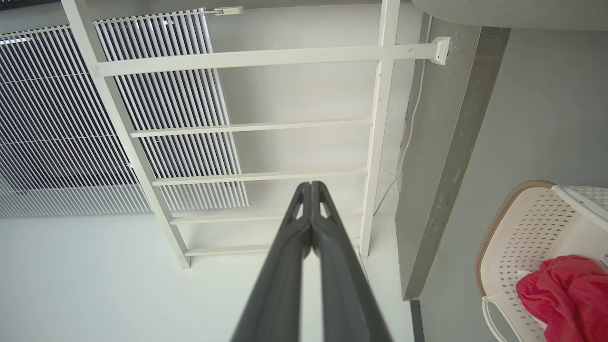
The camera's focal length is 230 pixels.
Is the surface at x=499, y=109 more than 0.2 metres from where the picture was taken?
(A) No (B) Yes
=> (B)
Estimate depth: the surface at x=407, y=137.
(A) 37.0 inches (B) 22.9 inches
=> (A)
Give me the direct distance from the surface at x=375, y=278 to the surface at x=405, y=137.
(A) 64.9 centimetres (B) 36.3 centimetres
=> (A)
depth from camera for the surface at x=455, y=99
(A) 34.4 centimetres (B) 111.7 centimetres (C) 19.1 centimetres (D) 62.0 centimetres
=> (D)
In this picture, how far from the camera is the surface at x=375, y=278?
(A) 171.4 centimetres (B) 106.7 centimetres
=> (B)
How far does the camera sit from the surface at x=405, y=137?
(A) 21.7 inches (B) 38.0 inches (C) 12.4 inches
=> (B)
